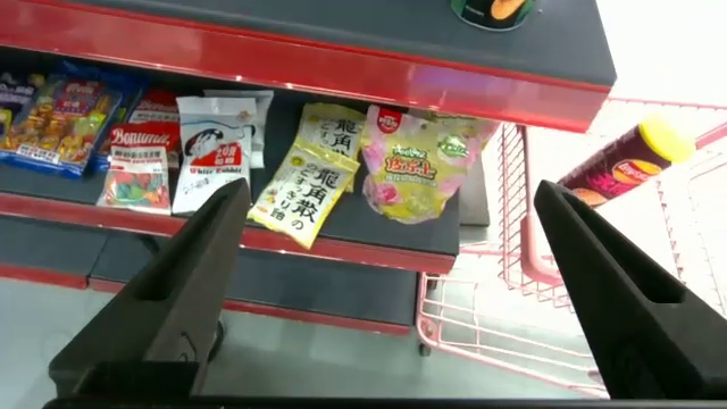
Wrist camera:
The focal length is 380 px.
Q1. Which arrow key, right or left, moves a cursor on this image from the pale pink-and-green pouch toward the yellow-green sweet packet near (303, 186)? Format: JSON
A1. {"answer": "left"}

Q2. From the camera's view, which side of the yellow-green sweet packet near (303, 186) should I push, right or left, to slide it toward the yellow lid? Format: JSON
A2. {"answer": "left"}

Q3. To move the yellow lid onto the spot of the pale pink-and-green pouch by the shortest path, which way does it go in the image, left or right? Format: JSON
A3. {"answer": "left"}

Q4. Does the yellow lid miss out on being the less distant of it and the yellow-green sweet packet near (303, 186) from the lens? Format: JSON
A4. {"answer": "no"}

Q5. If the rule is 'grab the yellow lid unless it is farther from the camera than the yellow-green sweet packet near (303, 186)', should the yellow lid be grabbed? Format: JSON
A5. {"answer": "yes"}

